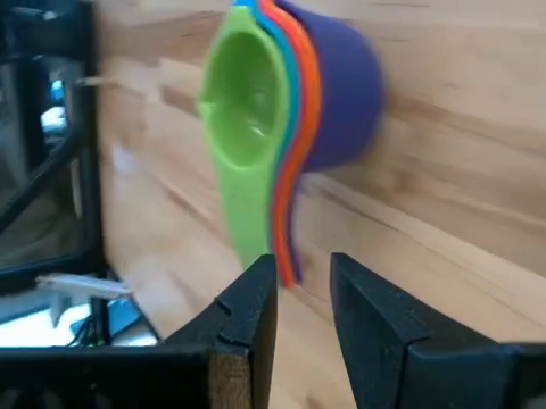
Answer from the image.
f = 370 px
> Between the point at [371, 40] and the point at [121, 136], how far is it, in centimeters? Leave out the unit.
40.1
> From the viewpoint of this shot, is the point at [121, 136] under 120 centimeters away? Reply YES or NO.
YES
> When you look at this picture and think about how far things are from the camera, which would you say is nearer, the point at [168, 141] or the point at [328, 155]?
point at [328, 155]
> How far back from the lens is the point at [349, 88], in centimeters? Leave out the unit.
16.3
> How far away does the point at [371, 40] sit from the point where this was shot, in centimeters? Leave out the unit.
19.0
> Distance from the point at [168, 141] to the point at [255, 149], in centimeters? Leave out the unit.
23.6
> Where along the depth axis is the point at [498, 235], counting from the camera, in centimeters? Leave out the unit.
16.0
